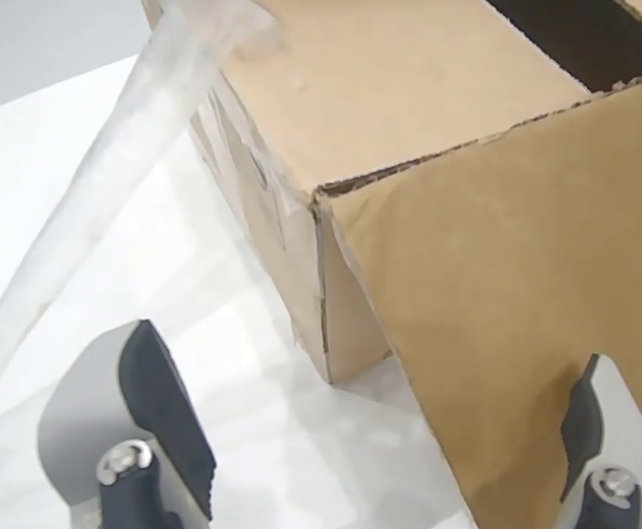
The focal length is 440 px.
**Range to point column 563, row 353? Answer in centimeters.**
Its depth is about 12.1 centimeters.

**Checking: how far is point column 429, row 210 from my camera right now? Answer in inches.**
It's roughly 4.7 inches from the lens.

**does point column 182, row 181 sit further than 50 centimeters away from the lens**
no

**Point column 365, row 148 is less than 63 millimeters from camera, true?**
no

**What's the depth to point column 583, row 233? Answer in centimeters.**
Somewhere near 12.6 centimeters.

